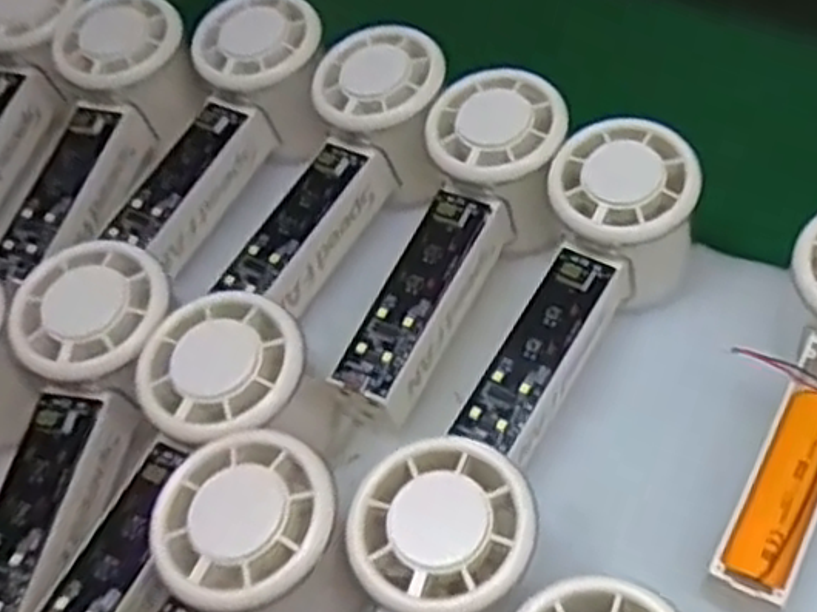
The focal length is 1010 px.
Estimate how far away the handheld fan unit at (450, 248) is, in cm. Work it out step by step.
Edge pixels: (527, 71), (393, 427)
Real span ≈ 15.6 cm
Span in the image = sqrt((527 - 393)^2 + (427 - 71)^2) = 380 px
Depth = focal length * real span / span in the image = 1010 * 15.6 / 380 = 41.5 cm
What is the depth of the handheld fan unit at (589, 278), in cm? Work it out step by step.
Edge pixels: (654, 122), (520, 470)
Real span ≈ 14.5 cm
Span in the image = sqrt((654 - 520)^2 + (470 - 122)^2) = 373 px
Depth = focal length * real span / span in the image = 1010 * 14.5 / 373 = 39.3 cm
